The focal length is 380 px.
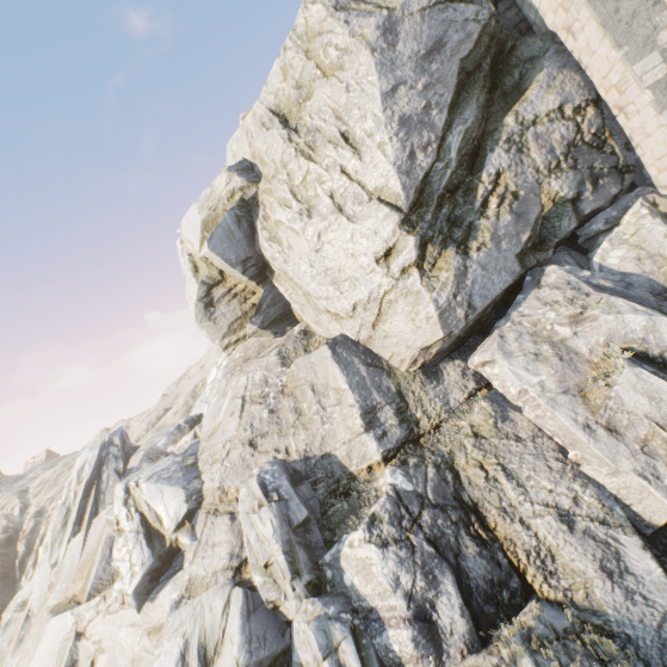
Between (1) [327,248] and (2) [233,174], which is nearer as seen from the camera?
(1) [327,248]

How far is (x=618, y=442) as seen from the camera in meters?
9.94

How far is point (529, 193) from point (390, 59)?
6.35 metres

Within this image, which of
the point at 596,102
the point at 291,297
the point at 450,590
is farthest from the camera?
the point at 291,297

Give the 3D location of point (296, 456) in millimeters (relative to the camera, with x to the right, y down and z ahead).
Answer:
(-1388, 4539, 13885)

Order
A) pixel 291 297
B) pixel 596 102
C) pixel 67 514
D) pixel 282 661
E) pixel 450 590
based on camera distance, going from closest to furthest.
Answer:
1. pixel 450 590
2. pixel 282 661
3. pixel 596 102
4. pixel 291 297
5. pixel 67 514

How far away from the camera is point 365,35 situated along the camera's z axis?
43.0 feet

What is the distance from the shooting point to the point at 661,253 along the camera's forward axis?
38.9 feet

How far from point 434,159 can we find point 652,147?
21.0 ft

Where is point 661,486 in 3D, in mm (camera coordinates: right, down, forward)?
(7676, 3601, 9199)

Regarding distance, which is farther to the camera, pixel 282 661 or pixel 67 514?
pixel 67 514

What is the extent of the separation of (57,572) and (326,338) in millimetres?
17863

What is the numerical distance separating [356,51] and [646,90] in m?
8.69

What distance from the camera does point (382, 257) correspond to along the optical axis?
1312cm

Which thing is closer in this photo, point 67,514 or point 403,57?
point 403,57

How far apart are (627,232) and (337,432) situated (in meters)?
11.5

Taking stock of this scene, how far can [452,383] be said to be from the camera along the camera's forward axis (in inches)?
515

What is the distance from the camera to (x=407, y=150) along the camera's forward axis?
1248 cm

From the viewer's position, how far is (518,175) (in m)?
12.8

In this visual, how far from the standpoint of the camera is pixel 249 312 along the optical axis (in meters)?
20.3

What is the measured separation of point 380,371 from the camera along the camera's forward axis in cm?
1417

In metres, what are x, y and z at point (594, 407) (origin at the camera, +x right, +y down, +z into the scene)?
(6.99, 2.00, 10.50)

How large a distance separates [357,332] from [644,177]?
1086 centimetres
